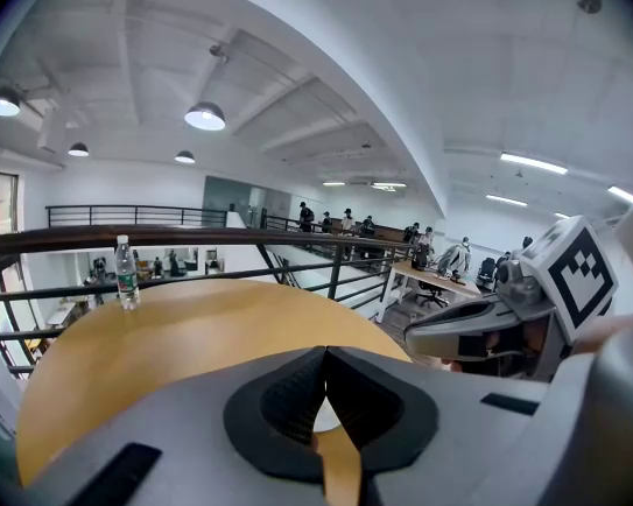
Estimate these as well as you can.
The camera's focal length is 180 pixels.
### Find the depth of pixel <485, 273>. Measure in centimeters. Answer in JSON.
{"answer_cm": 449.2}

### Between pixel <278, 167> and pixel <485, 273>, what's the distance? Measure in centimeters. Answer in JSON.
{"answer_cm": 855.2}

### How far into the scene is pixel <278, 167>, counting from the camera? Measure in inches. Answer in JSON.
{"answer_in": 259.8}

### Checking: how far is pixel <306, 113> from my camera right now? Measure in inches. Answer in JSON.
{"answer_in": 137.9}

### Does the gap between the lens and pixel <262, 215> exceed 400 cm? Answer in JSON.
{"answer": true}

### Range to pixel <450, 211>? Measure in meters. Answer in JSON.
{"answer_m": 5.175}

